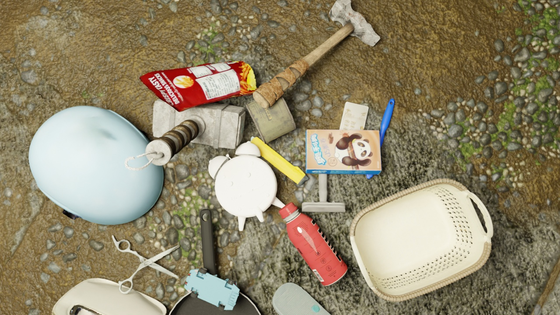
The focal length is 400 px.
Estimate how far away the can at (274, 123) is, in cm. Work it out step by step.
Edges: (254, 100), (272, 140)
True size across the view ≈ 9.0 cm
Size in the image = √((272 - 254)² + (140 - 100)²) = 44 px
Distance from the camera = focal length · true size / size in the image = 400 · 9.0 / 44 = 81.8 cm
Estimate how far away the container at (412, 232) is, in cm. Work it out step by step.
Edges: (358, 266), (487, 209)
True size across the view ≈ 27.0 cm
Size in the image = √((487 - 358)² + (266 - 209)²) = 141 px
Distance from the camera = focal length · true size / size in the image = 400 · 27.0 / 141 = 76.6 cm
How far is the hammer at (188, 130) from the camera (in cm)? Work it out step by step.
Edges: (124, 160), (242, 136)
True size across the view ≈ 21.4 cm
Size in the image = √((242 - 124)² + (160 - 136)²) = 120 px
Distance from the camera = focal length · true size / size in the image = 400 · 21.4 / 120 = 71.3 cm
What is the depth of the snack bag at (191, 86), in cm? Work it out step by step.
Edges: (150, 90), (255, 76)
True size across the view ≈ 21.0 cm
Size in the image = √((255 - 150)² + (90 - 76)²) = 106 px
Distance from the camera = focal length · true size / size in the image = 400 · 21.0 / 106 = 79.2 cm
